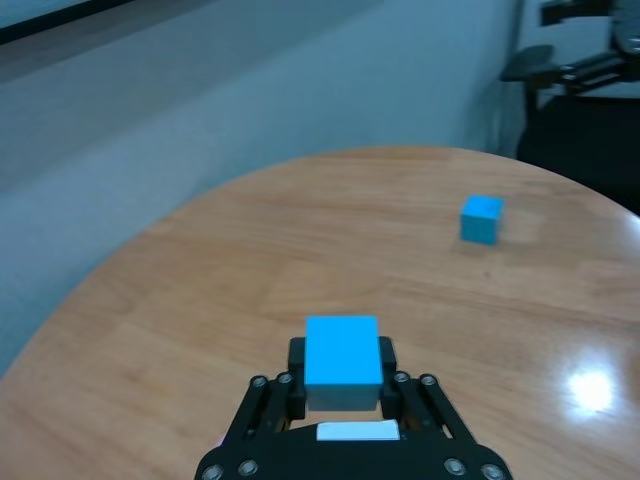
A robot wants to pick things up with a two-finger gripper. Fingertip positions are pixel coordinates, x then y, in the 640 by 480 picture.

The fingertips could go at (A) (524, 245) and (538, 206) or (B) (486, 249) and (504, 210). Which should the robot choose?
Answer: B

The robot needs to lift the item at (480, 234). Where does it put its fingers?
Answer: [[452, 222], [513, 231]]

